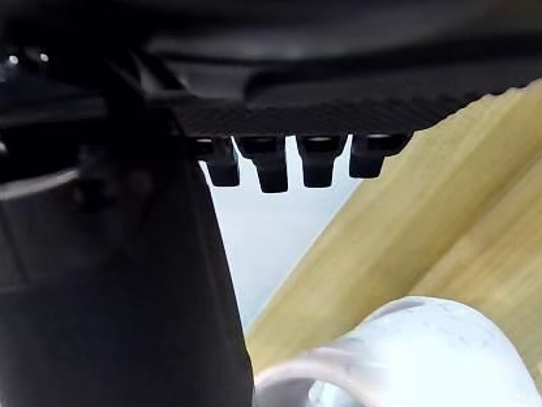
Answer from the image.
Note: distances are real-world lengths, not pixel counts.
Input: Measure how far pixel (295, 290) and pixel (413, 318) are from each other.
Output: approximately 10.6 cm
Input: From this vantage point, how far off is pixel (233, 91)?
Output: approximately 6.2 cm
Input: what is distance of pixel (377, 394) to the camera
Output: approximately 10.8 cm
